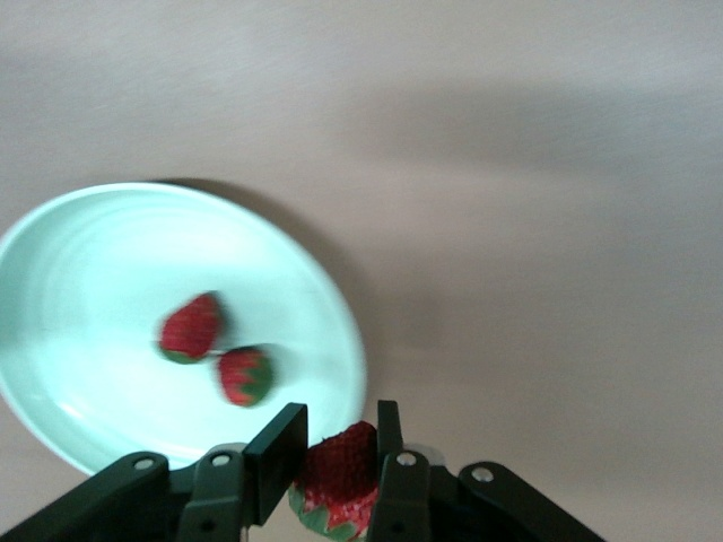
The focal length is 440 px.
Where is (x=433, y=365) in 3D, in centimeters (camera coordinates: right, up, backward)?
(3.9, -5.1, -24.8)

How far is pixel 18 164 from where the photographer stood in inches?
8.43

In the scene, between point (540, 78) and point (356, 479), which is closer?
point (356, 479)

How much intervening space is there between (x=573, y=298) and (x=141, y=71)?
237 millimetres

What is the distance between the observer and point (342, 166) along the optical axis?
0.681 feet

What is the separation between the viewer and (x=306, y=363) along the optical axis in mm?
241

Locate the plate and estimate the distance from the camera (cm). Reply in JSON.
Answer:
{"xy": [103, 260], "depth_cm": 22.4}

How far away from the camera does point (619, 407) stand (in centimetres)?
25.4

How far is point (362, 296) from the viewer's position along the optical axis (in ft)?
0.763

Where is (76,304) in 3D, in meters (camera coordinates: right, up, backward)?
(-0.155, -0.015, -0.234)

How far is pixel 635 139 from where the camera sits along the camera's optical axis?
7.81 inches

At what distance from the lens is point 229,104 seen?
0.199 m

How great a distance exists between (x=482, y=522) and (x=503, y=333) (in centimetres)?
14.6

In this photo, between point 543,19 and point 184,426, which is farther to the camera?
point 184,426

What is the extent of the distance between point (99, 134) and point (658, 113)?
0.258 m

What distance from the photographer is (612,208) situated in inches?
8.30

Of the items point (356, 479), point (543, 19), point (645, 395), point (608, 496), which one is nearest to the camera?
point (356, 479)

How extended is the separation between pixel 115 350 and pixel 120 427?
0.053 meters
